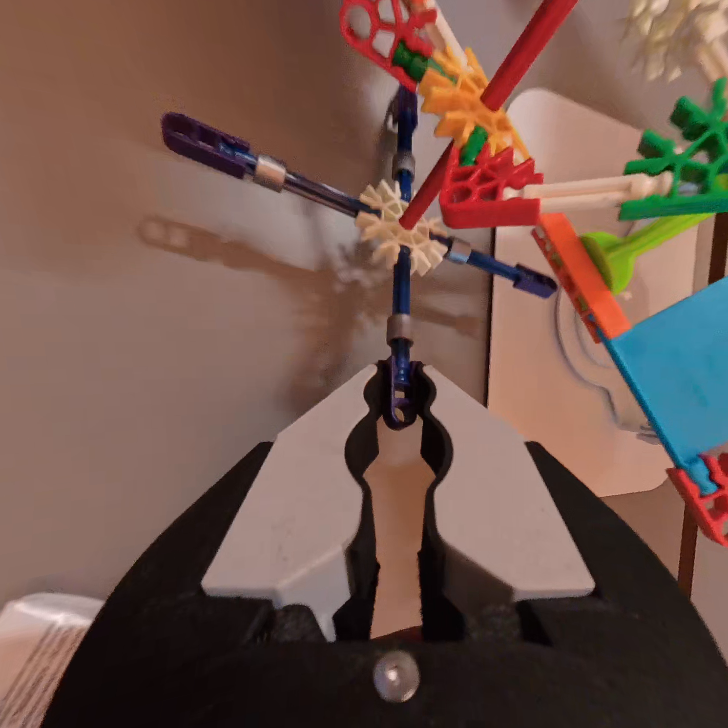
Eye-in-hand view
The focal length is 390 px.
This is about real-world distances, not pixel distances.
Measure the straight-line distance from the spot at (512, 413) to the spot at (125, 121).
208 mm
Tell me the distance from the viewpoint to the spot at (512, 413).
210 mm
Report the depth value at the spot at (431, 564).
191 mm
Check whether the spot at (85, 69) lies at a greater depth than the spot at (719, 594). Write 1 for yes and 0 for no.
0
